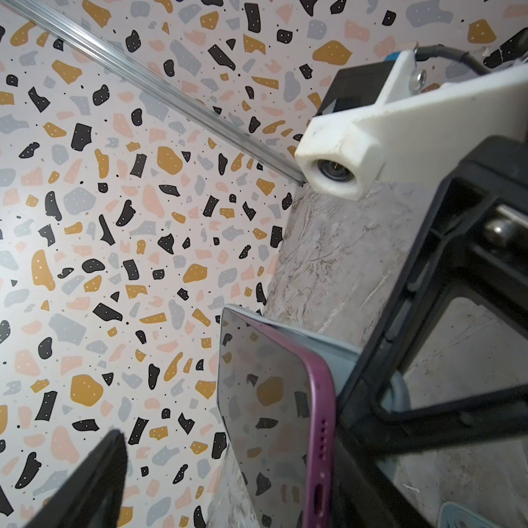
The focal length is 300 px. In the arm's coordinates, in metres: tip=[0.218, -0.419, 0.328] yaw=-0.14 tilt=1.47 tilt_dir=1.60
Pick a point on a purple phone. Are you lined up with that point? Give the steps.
Purple phone: pixel (287, 488)
Where the gripper would land if lowered vertically: (283, 467)
Error right in the picture ≈ -0.001 m
Error up in the picture ≈ -0.005 m
Picture right, in the arm's axes = (cos(yaw), sin(yaw)) = (cos(-0.14), sin(-0.14)) = (0.990, -0.140)
Picture up, in the arm's axes = (-sin(yaw), cos(yaw)) = (0.140, 0.990)
Move = error right · picture right + error up · picture up = -0.001 · (0.990, -0.140) + (-0.005) · (0.140, 0.990) = (-0.002, -0.005) m
New position = tip + move = (0.218, -0.419) + (-0.002, -0.005) = (0.216, -0.424) m
Distance to move = √((-0.002)² + (-0.005)²) = 0.005 m
Lined up (within 0.02 m)? 0.005 < 0.02, so yes
